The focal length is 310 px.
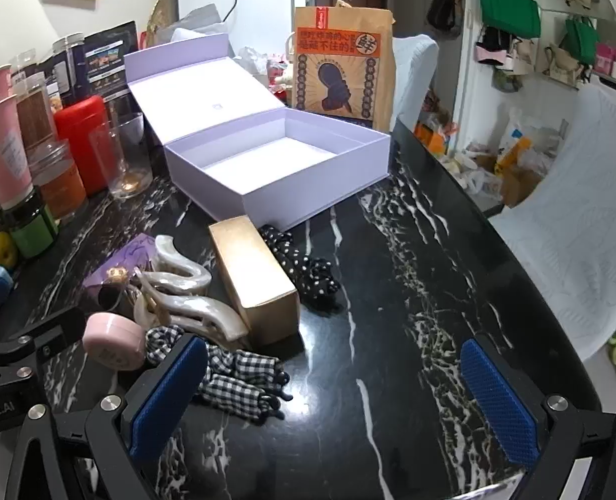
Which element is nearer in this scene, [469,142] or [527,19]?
[527,19]

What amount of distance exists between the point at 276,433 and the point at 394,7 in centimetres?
414.9

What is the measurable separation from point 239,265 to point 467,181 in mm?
1983

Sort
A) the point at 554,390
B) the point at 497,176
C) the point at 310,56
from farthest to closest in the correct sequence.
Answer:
the point at 497,176 > the point at 310,56 > the point at 554,390

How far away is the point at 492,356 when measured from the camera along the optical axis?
0.084 m

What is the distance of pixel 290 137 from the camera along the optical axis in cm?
51.4

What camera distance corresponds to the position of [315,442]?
0.156 meters

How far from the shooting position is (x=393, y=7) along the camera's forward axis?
278.1 centimetres

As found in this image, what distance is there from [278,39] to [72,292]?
1.137 m

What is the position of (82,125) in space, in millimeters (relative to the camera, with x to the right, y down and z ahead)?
(-350, -186, 350)

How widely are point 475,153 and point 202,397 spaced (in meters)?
2.283

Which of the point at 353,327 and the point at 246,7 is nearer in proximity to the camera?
the point at 353,327

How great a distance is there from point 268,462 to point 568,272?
749 millimetres

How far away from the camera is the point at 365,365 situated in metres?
0.195

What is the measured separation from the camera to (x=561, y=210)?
0.583m

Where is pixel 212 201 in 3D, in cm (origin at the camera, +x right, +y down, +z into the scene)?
(-10.3, -5.2, 32.0)

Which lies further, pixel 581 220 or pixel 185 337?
pixel 581 220

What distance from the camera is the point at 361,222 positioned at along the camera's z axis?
0.321 meters

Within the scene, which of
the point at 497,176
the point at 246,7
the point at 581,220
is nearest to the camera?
the point at 581,220

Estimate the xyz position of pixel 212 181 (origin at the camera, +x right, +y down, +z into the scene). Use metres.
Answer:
(-0.098, -0.069, 0.297)

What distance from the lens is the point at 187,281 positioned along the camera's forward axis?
0.701 feet

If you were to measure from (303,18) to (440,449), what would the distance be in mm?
541

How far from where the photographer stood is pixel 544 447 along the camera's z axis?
0.043 m
